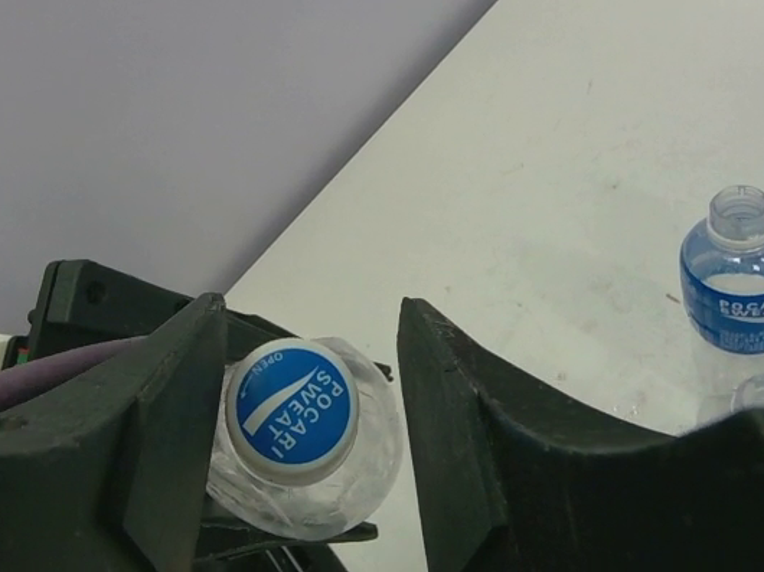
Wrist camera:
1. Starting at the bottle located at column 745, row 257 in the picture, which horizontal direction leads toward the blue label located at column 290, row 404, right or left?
left
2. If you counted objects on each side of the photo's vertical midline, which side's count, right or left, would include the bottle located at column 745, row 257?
right
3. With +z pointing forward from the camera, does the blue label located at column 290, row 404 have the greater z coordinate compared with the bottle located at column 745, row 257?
no
